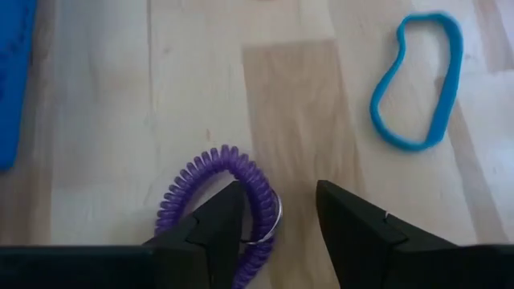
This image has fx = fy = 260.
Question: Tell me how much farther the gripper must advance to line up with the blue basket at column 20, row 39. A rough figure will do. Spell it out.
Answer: Twenty-three millimetres.

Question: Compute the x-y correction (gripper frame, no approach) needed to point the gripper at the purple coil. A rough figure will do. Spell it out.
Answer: Left by thirty millimetres and up by thirteen millimetres.

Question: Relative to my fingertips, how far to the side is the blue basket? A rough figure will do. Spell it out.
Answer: Left by one hundred thirteen millimetres.

